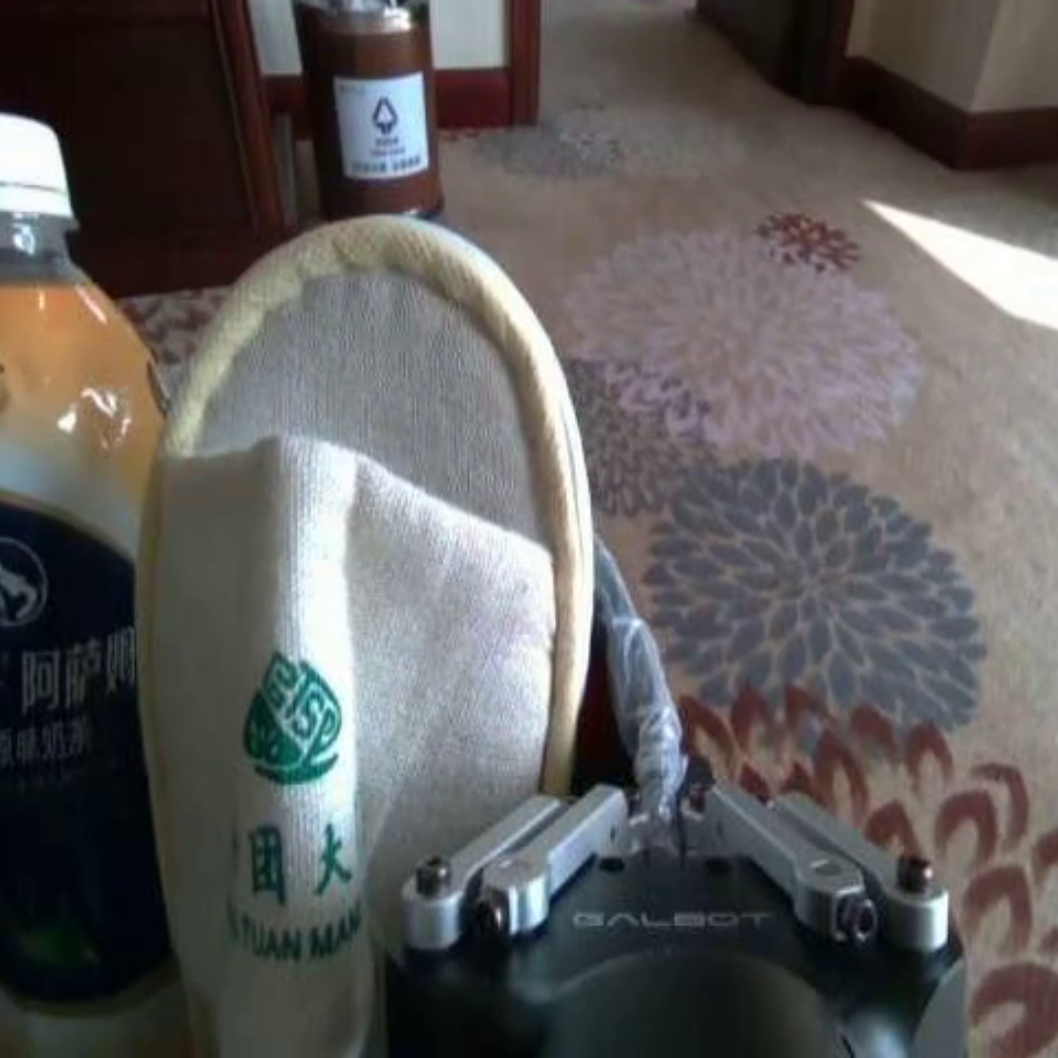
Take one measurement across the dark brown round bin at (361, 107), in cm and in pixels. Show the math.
True size ≈ 19.8 cm
Edge pixels: (310, 112), (435, 102)
Apparent size = √((435 - 310)² + (112 - 102)²) = 125 px
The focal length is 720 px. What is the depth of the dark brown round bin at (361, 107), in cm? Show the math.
Depth = focal length · true size / apparent size = 720 · 19.8 / 125 = 114.0 cm
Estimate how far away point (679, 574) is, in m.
0.779
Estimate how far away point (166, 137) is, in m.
0.997
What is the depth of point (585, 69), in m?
1.912
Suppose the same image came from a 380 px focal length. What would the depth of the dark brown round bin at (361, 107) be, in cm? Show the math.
Depth = focal length · true size / apparent size = 380 · 19.8 / 125 = 60.2 cm
